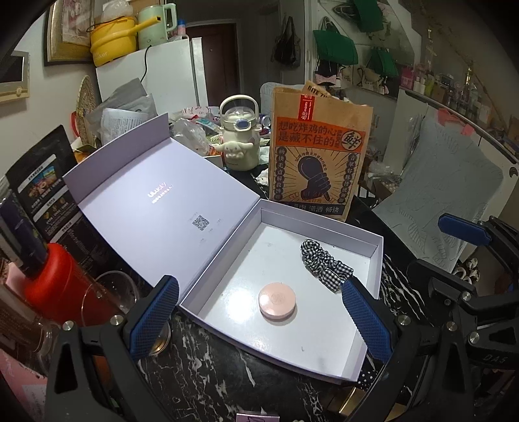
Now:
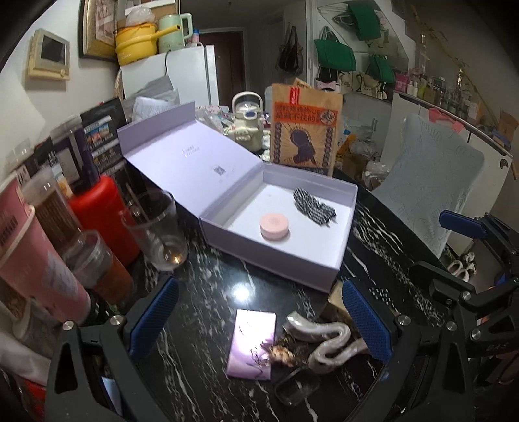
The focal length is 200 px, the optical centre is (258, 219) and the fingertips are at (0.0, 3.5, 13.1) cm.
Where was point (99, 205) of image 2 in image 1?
[55, 290]
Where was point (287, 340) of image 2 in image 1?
out of view
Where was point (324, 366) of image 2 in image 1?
out of view
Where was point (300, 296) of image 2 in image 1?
[307, 391]
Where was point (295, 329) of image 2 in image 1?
out of view
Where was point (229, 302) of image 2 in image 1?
[225, 399]
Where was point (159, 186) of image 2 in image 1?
[121, 256]
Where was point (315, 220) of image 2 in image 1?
[329, 286]
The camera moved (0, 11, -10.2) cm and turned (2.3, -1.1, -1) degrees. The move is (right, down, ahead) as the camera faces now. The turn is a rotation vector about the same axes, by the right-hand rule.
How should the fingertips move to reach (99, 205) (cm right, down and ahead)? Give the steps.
Match in image 1: (55, 290)
Lens distortion: too large to triangulate
Estimated depth ≈ 22.4 cm
Right of the camera ≈ -23.5 cm
Down from the camera ≈ -2.1 cm
From the fingertips = (right, down, depth) - fingertips = (-23.5, -2.1, 22.4) - (0.0, 3.5, 13.1) = (-23.5, -5.6, 9.3) cm
Between the fingers? no
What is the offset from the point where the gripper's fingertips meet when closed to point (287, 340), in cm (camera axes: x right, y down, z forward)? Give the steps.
Match in image 1: out of view, so can't triangulate
Estimated depth ≈ 20.1 cm
Right of the camera ≈ 3.4 cm
Down from the camera ≈ 14.1 cm
From the fingertips = (right, down, depth) - fingertips = (3.4, 14.1, 20.1) - (0.0, 3.5, 13.1) = (3.4, 10.6, 7.0) cm
Between the fingers? no
